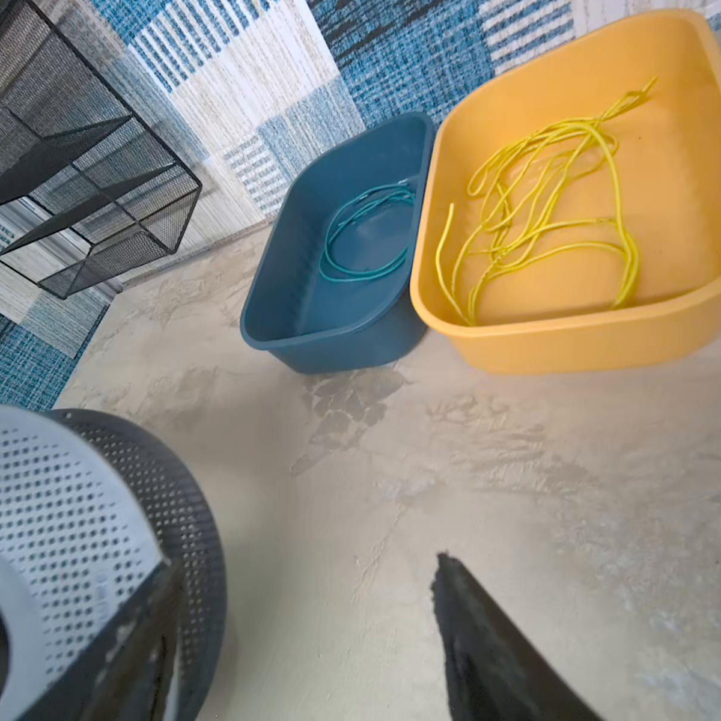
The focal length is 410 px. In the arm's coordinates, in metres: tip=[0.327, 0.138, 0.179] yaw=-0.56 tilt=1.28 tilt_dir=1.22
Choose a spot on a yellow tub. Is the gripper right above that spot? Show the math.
Yellow tub: pixel (580, 349)
Going straight down, the gripper lands at: (493, 673)
Error right in the image ≈ 0.093 m
Error up in the image ≈ 0.119 m
Image right, in the arm's axes = (cos(yaw), sin(yaw)) = (cos(-0.56), sin(-0.56)) = (0.847, -0.531)
Image up, in the arm's axes = (-sin(yaw), cos(yaw)) = (0.531, 0.847)
Move = error right × image right + error up × image up = 0.093 × (0.847, -0.531) + 0.119 × (0.531, 0.847) = (0.142, 0.051) m
New position = tip + move = (0.327, 0.138) + (0.142, 0.051) = (0.469, 0.189) m
Length of the move = √(0.142² + 0.051²) = 0.151 m
Lined up (within 0.02 m)? 0.151 ≥ 0.02, so no
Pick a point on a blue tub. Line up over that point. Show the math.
Blue tub: pixel (331, 343)
Going straight down, the gripper lands at: (493, 673)
Error right in the image ≈ -0.043 m
Error up in the image ≈ 0.180 m
Image right, in the arm's axes = (cos(yaw), sin(yaw)) = (cos(-0.56), sin(-0.56)) = (0.847, -0.531)
Image up, in the arm's axes = (-sin(yaw), cos(yaw)) = (0.531, 0.847)
Move = error right × image right + error up × image up = -0.043 × (0.847, -0.531) + 0.180 × (0.531, 0.847) = (0.059, 0.175) m
New position = tip + move = (0.327, 0.138) + (0.059, 0.175) = (0.386, 0.313) m
Length of the move = √(0.059² + 0.175²) = 0.185 m
Already lined up (within 0.02 m)? 0.185 ≥ 0.02, so no
